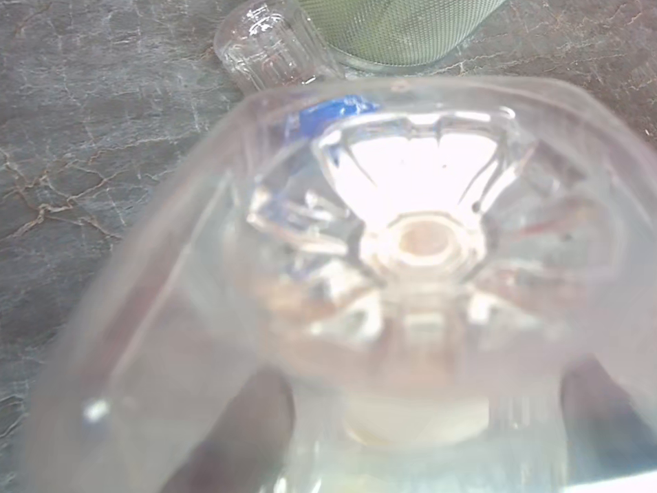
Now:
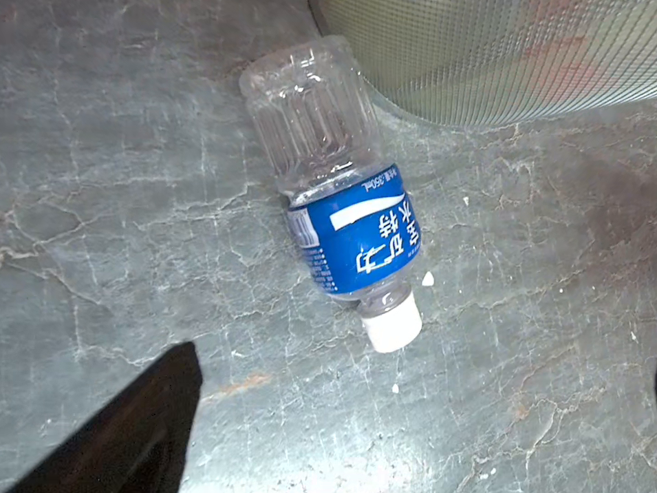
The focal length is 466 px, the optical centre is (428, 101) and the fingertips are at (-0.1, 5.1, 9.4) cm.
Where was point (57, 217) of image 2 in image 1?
[83, 177]
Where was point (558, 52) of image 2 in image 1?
out of view
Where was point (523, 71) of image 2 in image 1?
out of view
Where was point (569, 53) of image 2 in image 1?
out of view
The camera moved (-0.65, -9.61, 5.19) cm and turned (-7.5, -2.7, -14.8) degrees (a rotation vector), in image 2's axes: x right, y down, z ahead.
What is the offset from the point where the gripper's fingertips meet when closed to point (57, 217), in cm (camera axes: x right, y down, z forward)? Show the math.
In image 1: (83, 177)
Lens distortion: small
Corrected for the turn = (83, 177) rotated by (7.5, 2.7, 14.8) degrees = (116, 30)
Shift in y = 30 - 217 = -187 px
Pixels from centre = 30 - 101 = -71 px
Depth = (focal length · move down - pixels from centre · move ahead) / shift = (466 · (-9.61) - (-71) · 5.19) / (-187) = (-4478.26 - (-368.49)) / (-187) = -4109.77 / (-187) = 22.0 cm
Right of the camera ≈ -17.6 cm
Down from the camera ≈ 5.2 cm
Offset = (right, down, depth) - fingertips = (-17.6, 5.2, 22.0) - (-0.1, 5.1, 9.4) = (-17.5, 0.1, 12.6) cm
If I closed now, would that point be between the fingertips? no
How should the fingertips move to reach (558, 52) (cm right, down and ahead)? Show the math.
In image 1: out of view, so can't triangulate
Depth by eye ≈ 18.9 cm
Right of the camera ≈ 5.3 cm
Down from the camera ≈ -1.8 cm
Offset = (right, down, depth) - fingertips = (5.3, -1.8, 18.9) - (-0.1, 5.1, 9.4) = (5.4, -6.9, 9.5) cm
If I closed now, would that point be between the fingertips? no
